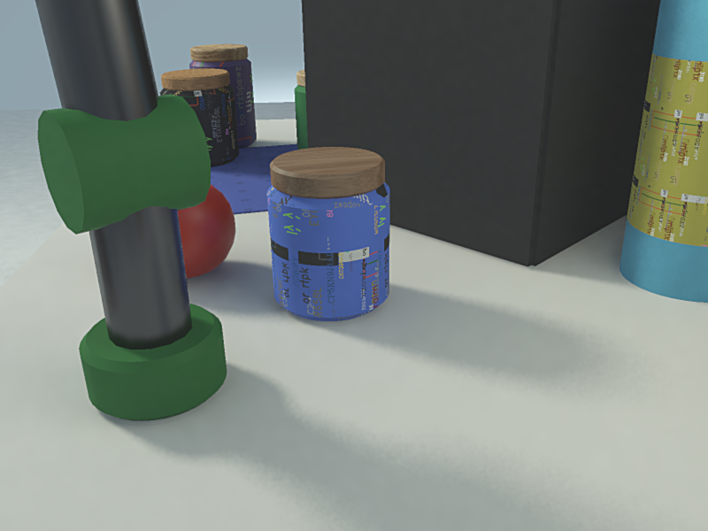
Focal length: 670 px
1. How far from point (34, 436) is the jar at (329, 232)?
I get 19.1 cm.
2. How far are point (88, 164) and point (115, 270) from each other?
About 5.8 cm.
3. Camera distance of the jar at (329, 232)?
Close to 40.4 cm.
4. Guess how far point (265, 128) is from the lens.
About 98.2 cm from the camera.
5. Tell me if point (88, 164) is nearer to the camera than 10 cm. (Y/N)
N.
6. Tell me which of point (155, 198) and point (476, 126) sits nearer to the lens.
The nearer one is point (155, 198).
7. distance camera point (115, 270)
Approximately 32.0 cm.
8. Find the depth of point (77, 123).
Depth: 28.8 cm.
